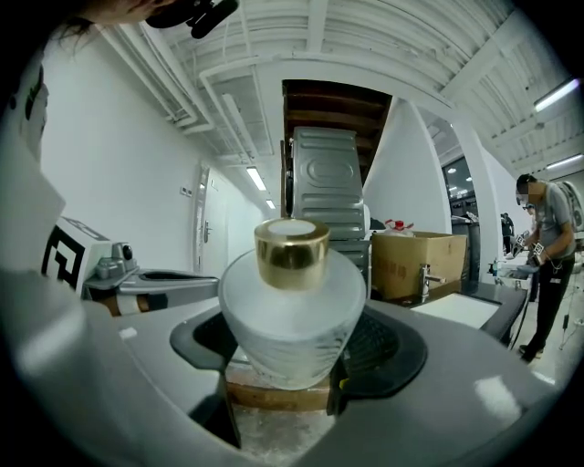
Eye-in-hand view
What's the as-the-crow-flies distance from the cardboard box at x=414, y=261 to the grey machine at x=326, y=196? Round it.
0.7 m.
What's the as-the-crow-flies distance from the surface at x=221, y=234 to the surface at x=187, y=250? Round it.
0.9 m.
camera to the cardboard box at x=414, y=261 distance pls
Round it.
0.6 m.
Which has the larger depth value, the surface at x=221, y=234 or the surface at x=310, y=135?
The surface at x=221, y=234.
